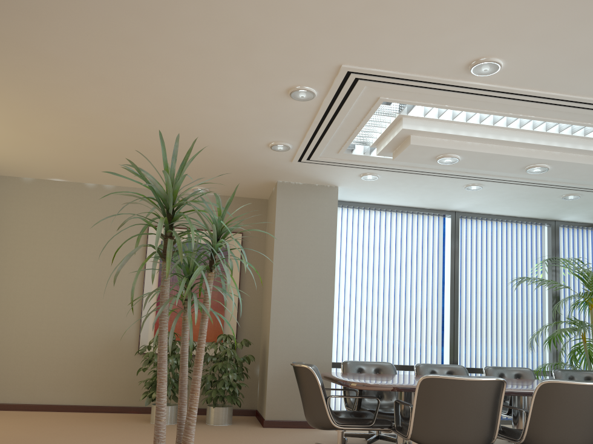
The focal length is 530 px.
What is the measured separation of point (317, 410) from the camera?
4.27 metres

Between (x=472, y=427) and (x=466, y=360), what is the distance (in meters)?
4.13

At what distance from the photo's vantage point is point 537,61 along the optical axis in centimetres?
384

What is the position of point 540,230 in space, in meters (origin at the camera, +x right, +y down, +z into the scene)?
(3.75, 0.14, 8.24)

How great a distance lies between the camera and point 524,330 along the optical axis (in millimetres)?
7807

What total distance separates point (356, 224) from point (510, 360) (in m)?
3.03

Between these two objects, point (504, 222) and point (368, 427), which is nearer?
point (368, 427)

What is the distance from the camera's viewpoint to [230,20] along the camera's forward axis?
353cm

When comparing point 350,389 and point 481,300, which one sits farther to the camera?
point 481,300

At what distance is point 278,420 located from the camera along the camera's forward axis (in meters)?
6.18

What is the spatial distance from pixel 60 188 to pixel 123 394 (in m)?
2.89

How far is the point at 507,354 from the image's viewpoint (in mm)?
7668

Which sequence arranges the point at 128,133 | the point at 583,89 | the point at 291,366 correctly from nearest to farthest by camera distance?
the point at 583,89 < the point at 128,133 < the point at 291,366

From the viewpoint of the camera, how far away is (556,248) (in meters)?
8.06

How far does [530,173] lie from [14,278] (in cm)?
630

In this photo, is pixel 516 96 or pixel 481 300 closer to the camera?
pixel 516 96

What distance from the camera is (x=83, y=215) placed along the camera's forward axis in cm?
721

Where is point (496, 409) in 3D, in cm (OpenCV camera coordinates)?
(144, 135, 372)

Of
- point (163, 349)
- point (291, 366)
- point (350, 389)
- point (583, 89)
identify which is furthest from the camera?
point (291, 366)

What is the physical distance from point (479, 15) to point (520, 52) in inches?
22.3

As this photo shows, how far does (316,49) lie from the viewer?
3.81 meters

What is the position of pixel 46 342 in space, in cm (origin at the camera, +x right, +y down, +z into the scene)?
(-324, 156, 678)

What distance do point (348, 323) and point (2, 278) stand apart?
462 centimetres
